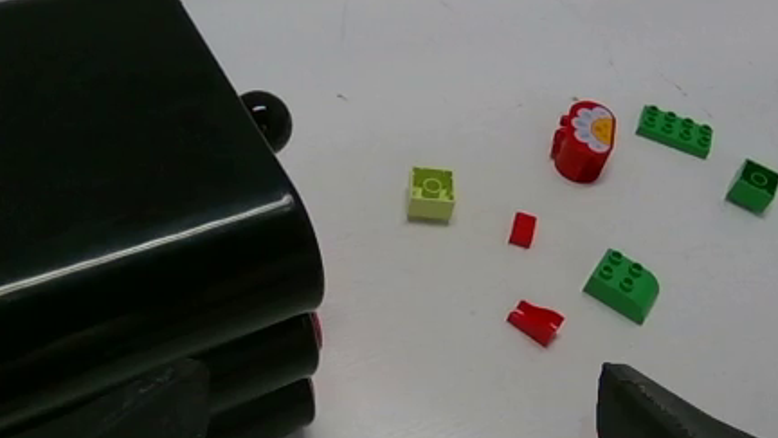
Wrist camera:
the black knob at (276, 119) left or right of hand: left
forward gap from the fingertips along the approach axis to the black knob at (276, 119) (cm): 18.8
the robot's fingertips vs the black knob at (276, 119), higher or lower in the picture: lower
